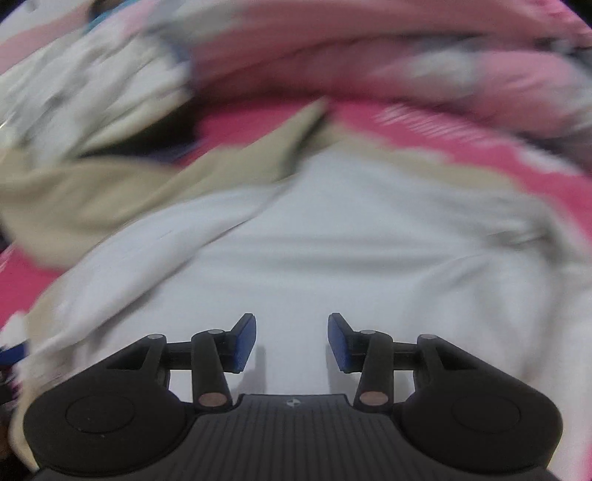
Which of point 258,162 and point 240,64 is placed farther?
point 240,64

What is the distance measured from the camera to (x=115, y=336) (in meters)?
0.19

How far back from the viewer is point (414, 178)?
28.6 cm

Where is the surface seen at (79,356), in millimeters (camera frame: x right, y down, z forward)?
(-195, 93, 178)

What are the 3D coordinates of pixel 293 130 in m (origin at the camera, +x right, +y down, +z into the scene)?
(-0.003, -0.160, 0.335)

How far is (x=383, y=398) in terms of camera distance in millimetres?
58

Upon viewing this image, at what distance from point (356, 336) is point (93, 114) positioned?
381mm

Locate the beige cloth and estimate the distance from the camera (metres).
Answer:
(110, 192), 0.278 metres

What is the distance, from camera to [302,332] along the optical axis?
0.19 meters

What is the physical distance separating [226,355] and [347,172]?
261mm

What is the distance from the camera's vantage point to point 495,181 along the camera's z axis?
0.24 m

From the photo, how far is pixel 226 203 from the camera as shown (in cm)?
27.5

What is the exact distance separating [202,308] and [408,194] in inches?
9.09

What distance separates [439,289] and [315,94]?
43.3 cm

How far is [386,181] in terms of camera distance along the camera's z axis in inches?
11.39

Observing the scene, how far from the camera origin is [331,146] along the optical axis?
0.35 metres

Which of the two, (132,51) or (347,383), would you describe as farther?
(132,51)

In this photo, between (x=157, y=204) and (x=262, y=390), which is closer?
(x=262, y=390)
